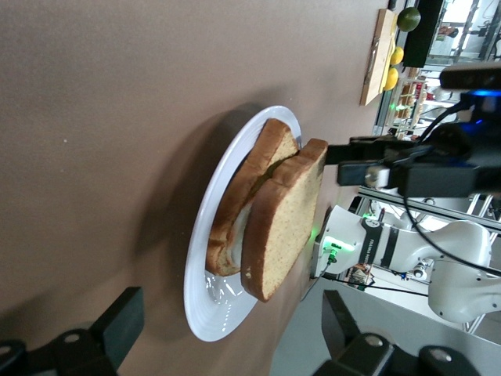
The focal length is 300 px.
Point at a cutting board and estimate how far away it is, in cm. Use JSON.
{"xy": [383, 41], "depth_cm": 83.8}
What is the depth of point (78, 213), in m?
0.152
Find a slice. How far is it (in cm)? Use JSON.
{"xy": [279, 226], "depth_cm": 23.4}
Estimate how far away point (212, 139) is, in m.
0.242
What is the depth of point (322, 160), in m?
0.287
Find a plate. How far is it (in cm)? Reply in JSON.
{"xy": [218, 303], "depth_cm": 27.3}
